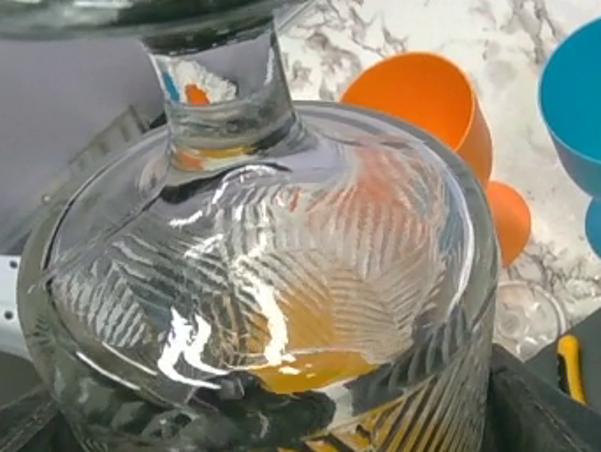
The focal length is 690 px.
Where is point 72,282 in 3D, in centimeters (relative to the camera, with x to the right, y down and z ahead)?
(-3.0, 0.8, 9.3)

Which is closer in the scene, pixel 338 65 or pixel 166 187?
pixel 166 187

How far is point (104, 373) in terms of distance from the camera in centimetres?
8.5

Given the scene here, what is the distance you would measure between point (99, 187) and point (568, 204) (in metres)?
0.44

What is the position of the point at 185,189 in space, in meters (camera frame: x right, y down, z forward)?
(-0.015, -0.005, 0.091)

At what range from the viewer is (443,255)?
9.1cm

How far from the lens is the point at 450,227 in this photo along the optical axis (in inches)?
3.68

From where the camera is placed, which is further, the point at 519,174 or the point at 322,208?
the point at 519,174

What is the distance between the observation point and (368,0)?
0.65 meters

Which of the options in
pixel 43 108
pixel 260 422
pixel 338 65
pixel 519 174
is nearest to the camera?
pixel 260 422

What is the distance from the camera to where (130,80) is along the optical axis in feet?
2.38

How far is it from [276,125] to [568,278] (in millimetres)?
417

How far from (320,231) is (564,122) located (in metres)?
0.31

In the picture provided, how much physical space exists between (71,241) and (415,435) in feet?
0.18

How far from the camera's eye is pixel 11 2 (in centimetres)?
6.9

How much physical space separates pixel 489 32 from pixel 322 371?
539mm

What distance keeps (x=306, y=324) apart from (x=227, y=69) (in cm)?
3.2

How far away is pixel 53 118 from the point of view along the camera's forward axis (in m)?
0.72

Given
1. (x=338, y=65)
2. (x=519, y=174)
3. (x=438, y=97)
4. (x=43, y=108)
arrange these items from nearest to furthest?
(x=438, y=97) < (x=519, y=174) < (x=338, y=65) < (x=43, y=108)

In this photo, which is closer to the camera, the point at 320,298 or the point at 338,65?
the point at 320,298

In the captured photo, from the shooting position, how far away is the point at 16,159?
2.406ft

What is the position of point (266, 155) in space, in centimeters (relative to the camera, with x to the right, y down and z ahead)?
(-0.4, -0.9, 9.1)

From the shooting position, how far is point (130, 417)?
8.2 centimetres
